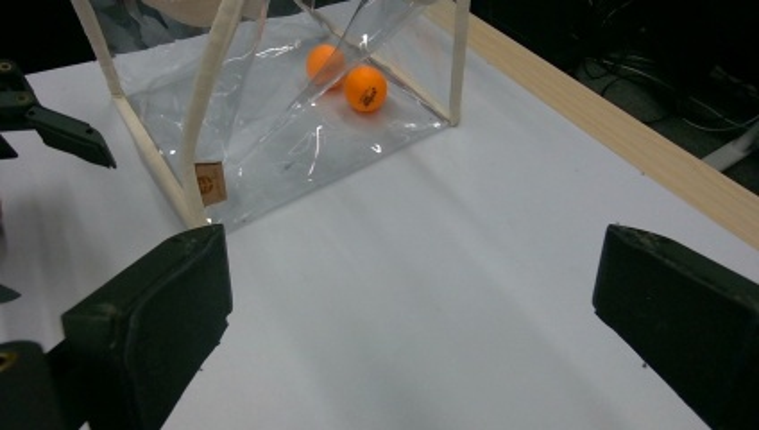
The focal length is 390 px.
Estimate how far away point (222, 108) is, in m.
0.36
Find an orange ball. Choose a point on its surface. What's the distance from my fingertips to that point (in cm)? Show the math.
Where the fingertips would meet: pixel (409, 244), depth ≈ 11.2 cm
Orange ball: pixel (364, 85), depth ≈ 35.1 cm
Ahead = object depth - fingertip depth = 35.1 - 11.2 = 23.9 cm
Right of the fingertips ≈ -2.1 cm
Down from the fingertips ≈ -12.6 cm
Straight-line distance = sqrt(ahead^2 + right^2 + down^2) = sqrt(23.9^2 + (-2.1)^2 + (-12.6)^2) = 27.1 cm
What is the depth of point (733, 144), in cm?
128.9
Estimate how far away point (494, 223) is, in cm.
29.9
